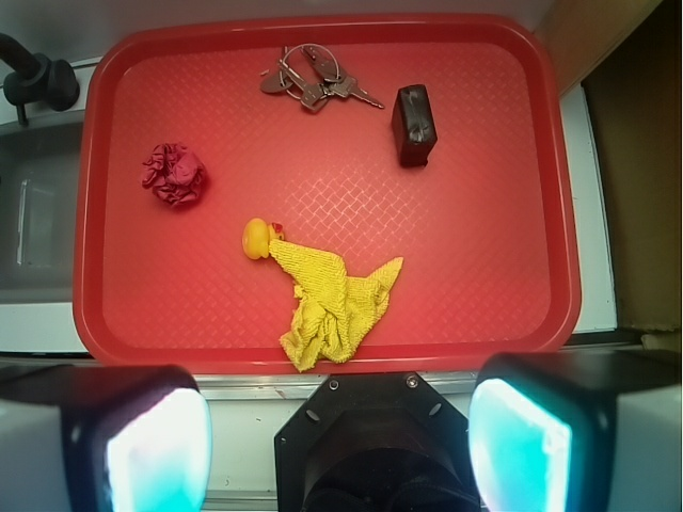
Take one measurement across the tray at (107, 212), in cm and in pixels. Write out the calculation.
Physical size ≈ 40.3 cm
Opposite edges: (78, 201), (568, 189)
Size in the image = √((568 - 78)² + (201 - 189)²) = 490 px
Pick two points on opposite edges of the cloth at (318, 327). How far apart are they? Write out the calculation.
Physical size ≈ 8.6 cm
Opposite edges: (310, 368), (334, 254)
Size in the image = √((334 - 310)² + (368 - 254)²) = 116 px
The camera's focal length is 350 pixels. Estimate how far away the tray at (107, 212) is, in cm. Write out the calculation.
Distance = focal length × physical size / size in the image = 350 × 40.3 / 490 = 28.8 cm
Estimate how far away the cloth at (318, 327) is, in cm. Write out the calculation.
Distance = focal length × physical size / size in the image = 350 × 8.6 / 116 = 25.9 cm
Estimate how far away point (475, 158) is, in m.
0.291
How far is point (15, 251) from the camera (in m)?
0.303
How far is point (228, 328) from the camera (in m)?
0.282
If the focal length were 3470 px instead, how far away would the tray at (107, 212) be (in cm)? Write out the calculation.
Distance = focal length × physical size / size in the image = 3470 × 40.3 / 490 = 285.4 cm
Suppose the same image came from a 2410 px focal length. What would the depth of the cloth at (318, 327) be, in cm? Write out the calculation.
Distance = focal length × physical size / size in the image = 2410 × 8.6 / 116 = 178.7 cm
